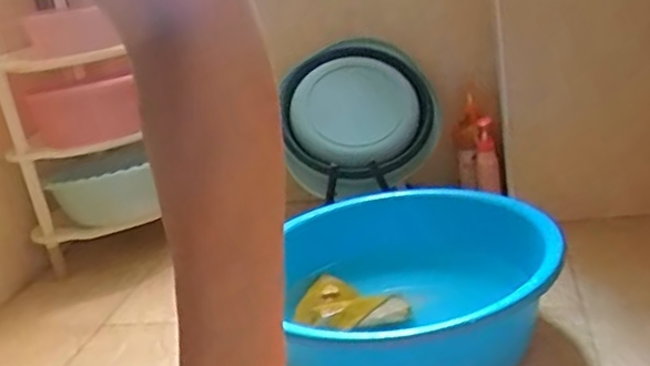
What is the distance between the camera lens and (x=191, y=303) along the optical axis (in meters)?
0.331

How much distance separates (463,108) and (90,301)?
37.02 inches

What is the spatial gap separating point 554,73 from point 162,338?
897 mm

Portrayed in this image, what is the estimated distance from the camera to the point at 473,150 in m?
1.532

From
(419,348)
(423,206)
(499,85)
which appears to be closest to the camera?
(419,348)

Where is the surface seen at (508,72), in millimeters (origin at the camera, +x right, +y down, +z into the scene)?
(375, -226, 1389)

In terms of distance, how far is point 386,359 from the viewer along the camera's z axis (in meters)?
1.075

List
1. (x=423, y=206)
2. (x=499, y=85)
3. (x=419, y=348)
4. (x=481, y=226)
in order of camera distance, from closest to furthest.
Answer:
1. (x=419, y=348)
2. (x=481, y=226)
3. (x=423, y=206)
4. (x=499, y=85)

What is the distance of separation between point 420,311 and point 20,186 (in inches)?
35.30

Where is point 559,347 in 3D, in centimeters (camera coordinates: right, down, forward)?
(37.2, 26.1, 107.6)

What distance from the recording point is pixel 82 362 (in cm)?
125.1

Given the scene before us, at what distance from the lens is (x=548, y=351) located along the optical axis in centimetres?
109.9

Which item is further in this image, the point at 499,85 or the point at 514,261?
the point at 499,85

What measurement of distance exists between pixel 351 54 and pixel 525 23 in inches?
17.28

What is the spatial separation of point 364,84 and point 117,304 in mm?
721

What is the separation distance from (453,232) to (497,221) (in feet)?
0.363

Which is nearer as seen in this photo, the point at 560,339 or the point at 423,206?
the point at 560,339

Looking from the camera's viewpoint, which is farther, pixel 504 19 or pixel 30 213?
pixel 30 213

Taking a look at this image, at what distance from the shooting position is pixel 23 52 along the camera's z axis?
4.733 feet

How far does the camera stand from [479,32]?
5.147ft

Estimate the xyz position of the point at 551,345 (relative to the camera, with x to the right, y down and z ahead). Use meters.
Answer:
(0.364, 0.261, 1.092)

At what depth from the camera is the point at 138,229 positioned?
4.984ft

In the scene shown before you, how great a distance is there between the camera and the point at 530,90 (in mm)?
1336
